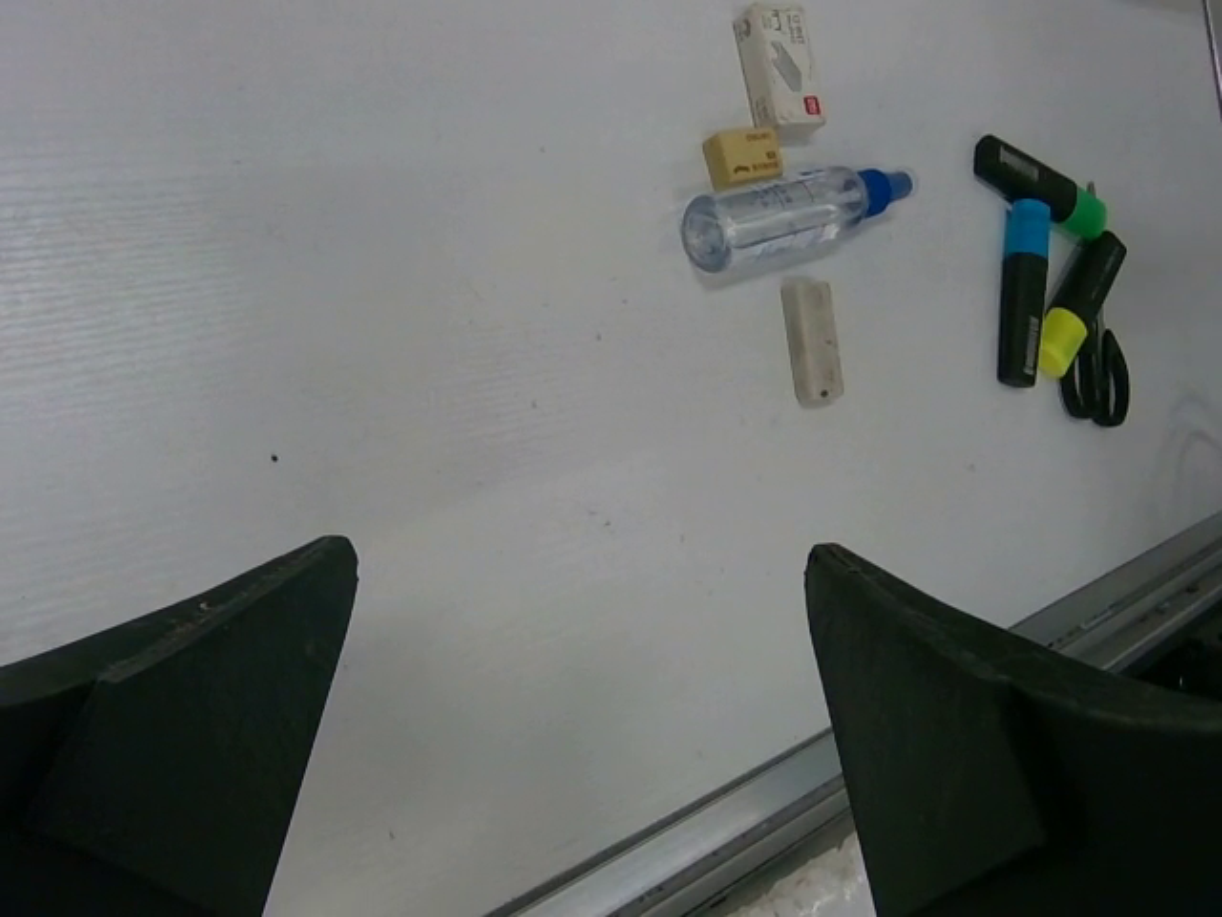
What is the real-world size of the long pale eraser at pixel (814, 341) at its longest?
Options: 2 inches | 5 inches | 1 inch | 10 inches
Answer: 2 inches
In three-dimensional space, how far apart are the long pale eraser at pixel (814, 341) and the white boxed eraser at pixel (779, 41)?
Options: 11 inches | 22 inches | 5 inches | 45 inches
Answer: 5 inches
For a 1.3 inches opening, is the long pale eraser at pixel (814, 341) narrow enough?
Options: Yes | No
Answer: Yes
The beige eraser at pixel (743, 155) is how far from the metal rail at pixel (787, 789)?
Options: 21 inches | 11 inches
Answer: 11 inches
